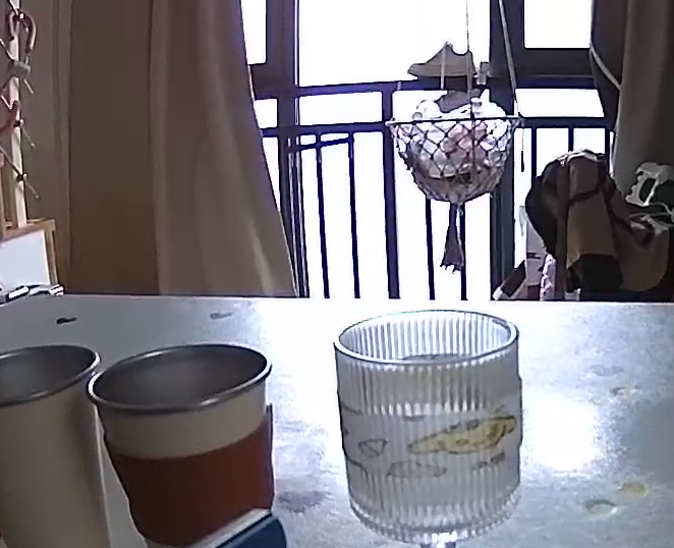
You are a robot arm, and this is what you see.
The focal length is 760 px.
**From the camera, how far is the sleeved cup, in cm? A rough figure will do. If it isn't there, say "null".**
29 centimetres

